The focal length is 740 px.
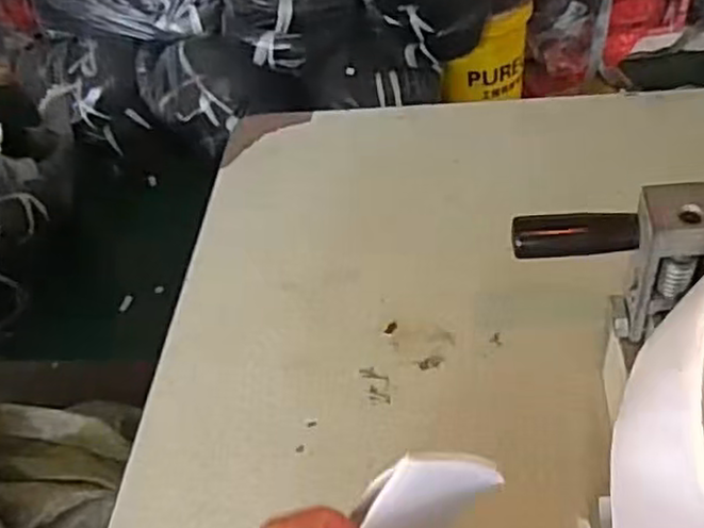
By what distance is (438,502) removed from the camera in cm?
30.1

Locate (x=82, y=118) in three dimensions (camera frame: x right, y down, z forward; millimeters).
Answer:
(-632, -350, 1798)

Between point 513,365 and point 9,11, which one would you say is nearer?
point 513,365

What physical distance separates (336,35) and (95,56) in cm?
59.9

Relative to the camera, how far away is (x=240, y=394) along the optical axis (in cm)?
49.4

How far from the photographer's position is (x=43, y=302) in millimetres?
1660

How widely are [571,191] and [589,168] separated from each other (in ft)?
0.084

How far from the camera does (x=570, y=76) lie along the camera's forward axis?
194.6 centimetres

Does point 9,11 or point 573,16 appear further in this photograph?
point 9,11

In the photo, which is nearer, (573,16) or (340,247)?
(340,247)

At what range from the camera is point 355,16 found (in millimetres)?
1685

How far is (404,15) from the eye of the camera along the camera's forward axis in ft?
5.132

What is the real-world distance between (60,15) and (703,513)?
6.193ft

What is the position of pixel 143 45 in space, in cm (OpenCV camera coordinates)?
(-50.2, -53.8, 182.5)

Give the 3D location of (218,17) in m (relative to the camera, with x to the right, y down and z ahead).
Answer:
(-0.320, -0.608, 1.813)

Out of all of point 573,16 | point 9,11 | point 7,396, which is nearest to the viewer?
point 7,396

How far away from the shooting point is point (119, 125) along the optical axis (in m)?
1.875

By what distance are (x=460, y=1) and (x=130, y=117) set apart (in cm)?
86.4

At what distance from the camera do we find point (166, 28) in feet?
5.939

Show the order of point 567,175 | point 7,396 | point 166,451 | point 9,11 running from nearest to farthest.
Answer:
point 166,451 < point 567,175 < point 7,396 < point 9,11

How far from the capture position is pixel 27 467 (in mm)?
808

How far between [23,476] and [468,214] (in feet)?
1.791

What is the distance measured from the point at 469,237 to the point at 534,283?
6.8 cm
